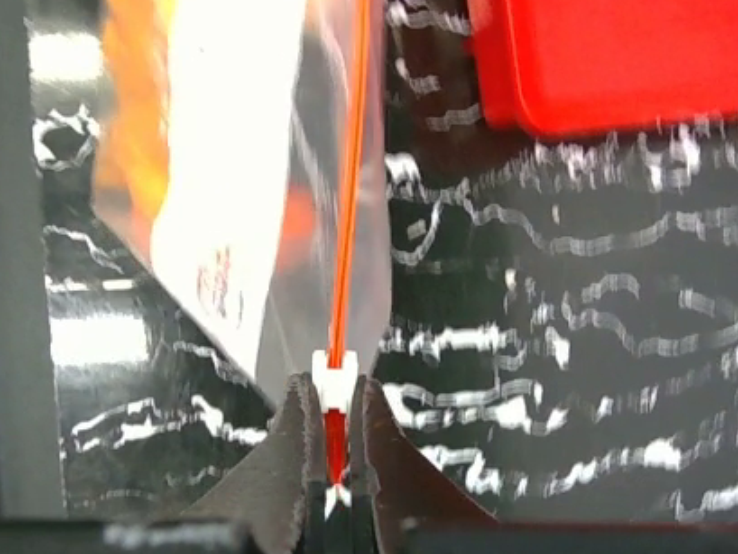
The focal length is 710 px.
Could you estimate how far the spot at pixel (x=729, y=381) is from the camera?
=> ~46 centimetres.
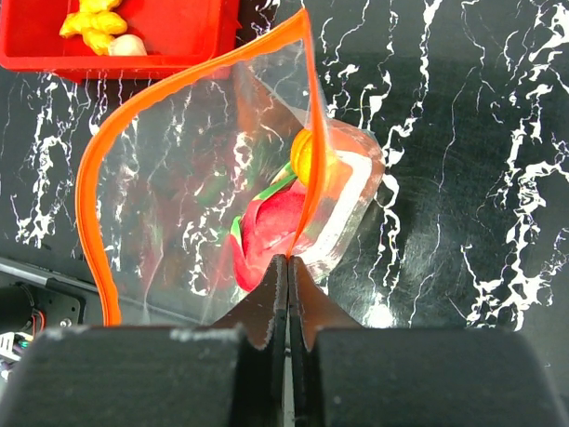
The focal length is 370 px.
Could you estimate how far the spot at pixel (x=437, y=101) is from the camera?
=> ~37 centimetres.
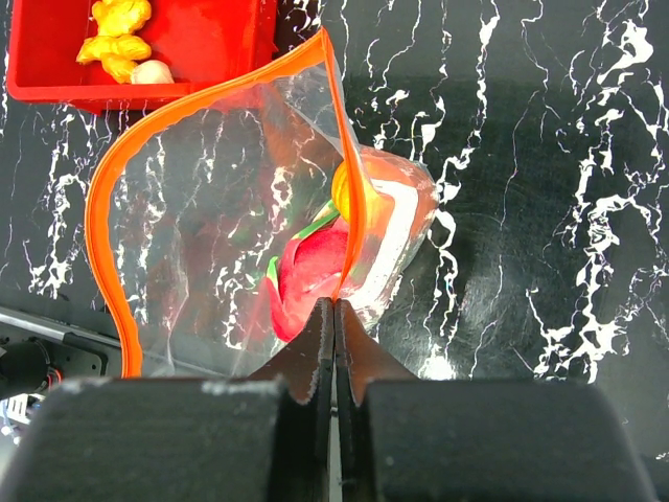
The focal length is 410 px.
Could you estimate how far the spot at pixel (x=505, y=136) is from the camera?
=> ~38 centimetres.
